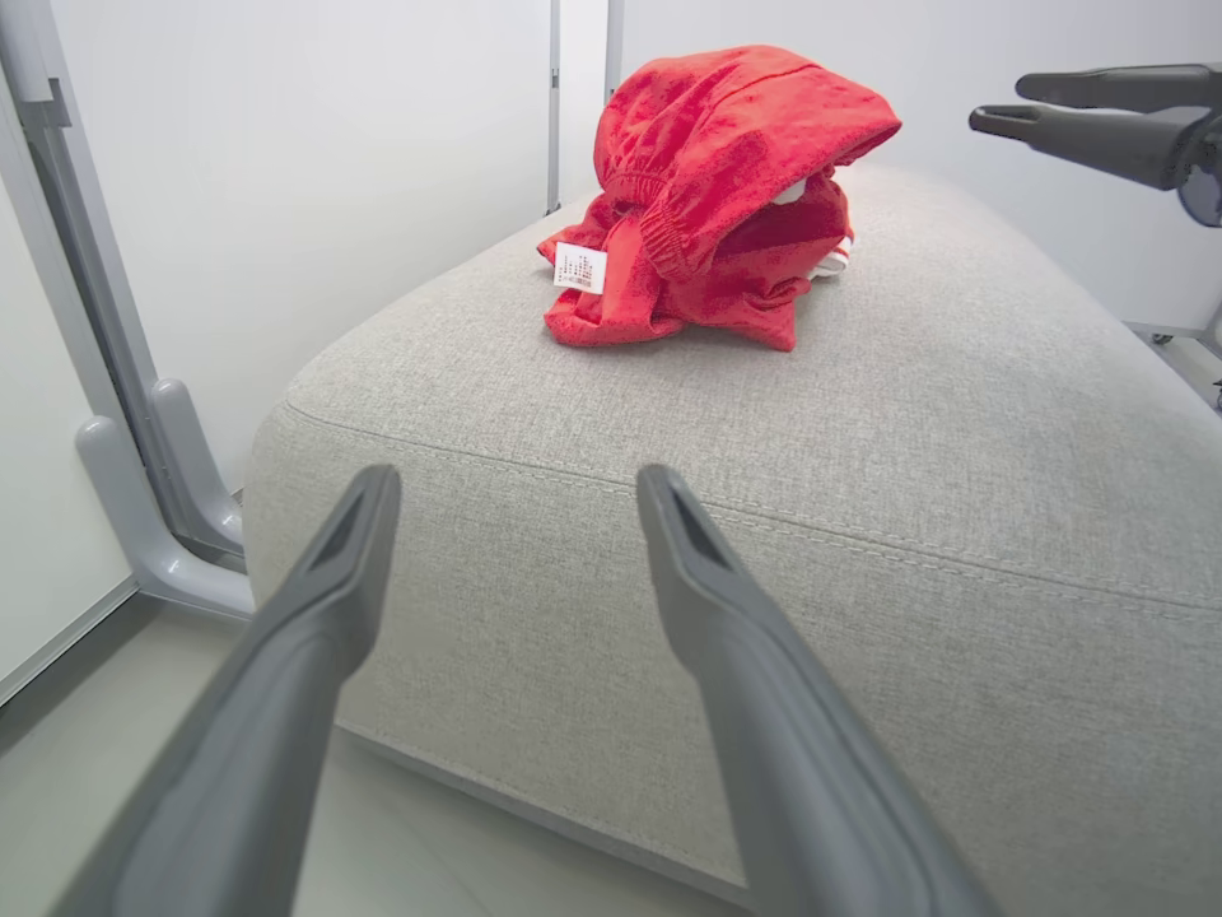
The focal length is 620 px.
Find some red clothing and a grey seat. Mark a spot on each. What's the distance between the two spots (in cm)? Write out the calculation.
Red clothing: pixel (716, 191), depth ≈ 28.0 cm
Grey seat: pixel (932, 420), depth ≈ 27.6 cm
Difference across the image ≈ 14.2 cm
Depth difference = 28.0 − 27.6 = 0.4 cm
Distance = √(difference across the image² + depth difference²) = √(14.2² + 0.4²) = 14.2 cm
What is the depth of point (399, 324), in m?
0.412
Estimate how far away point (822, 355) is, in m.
0.322
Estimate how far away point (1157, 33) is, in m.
0.909
